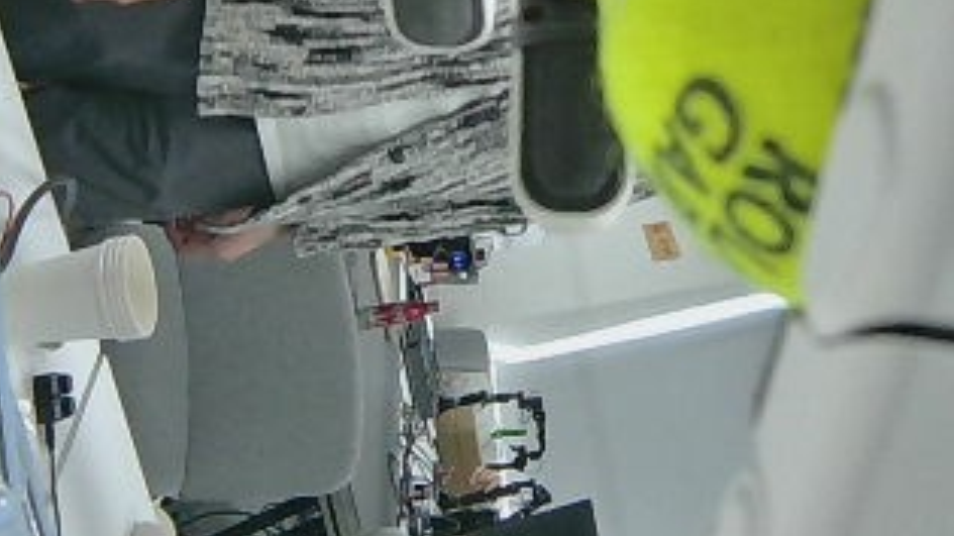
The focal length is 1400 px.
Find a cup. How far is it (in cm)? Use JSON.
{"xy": [89, 292], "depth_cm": 107.5}
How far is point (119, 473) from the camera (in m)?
1.355
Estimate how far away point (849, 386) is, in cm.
8.8
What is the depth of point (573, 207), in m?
0.200
